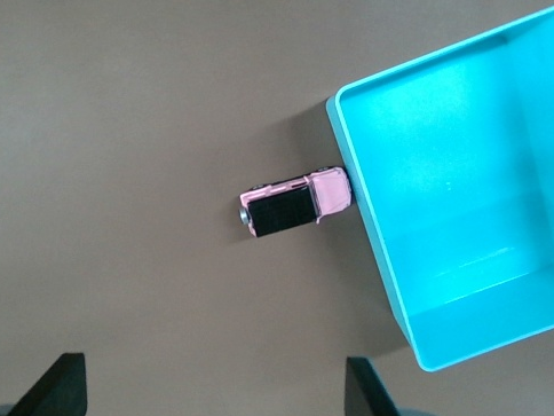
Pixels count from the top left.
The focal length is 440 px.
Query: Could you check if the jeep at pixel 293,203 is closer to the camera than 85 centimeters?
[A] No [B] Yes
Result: B
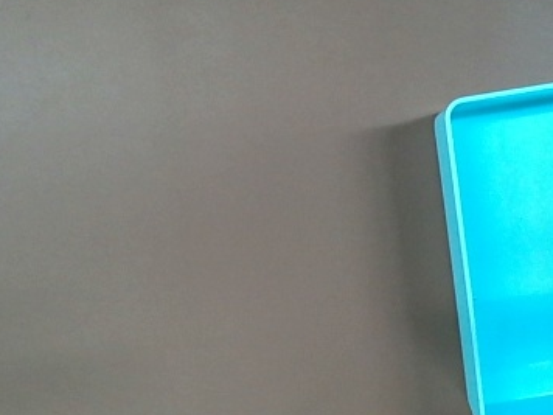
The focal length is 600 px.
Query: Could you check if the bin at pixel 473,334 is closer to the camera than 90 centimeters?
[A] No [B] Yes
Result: B
